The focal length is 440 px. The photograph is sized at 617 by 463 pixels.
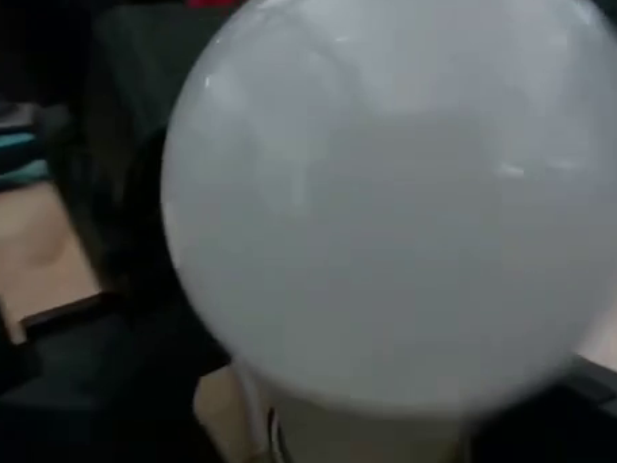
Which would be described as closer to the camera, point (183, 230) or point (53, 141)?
point (183, 230)

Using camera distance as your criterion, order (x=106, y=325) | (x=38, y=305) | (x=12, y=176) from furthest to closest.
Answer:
1. (x=12, y=176)
2. (x=38, y=305)
3. (x=106, y=325)

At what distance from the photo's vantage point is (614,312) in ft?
0.795

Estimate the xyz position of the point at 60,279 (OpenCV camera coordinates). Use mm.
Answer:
(-161, 31, 270)

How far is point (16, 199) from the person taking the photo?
0.384 meters

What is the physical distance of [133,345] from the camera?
97mm

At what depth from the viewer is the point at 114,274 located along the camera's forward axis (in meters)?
0.115

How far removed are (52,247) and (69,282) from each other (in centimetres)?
5.9

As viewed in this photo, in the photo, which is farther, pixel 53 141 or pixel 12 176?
pixel 12 176

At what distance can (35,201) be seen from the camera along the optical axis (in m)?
0.380

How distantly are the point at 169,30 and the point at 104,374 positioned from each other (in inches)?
2.85

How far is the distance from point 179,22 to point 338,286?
7.4 centimetres

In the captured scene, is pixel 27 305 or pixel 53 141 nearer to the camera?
pixel 53 141

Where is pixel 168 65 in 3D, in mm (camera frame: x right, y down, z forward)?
(-29, -35, 89)

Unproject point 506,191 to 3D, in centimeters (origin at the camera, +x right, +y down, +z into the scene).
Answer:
(2.4, -0.5, 5.5)

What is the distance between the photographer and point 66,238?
318 mm

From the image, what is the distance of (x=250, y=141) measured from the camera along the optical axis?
55 mm

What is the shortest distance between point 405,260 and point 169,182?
0.110ft

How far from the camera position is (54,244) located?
12.21 inches

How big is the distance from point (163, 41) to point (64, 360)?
0.236 ft

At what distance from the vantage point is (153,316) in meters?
0.107

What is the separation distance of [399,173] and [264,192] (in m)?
0.017

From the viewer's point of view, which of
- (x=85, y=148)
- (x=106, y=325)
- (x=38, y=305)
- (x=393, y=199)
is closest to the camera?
(x=393, y=199)
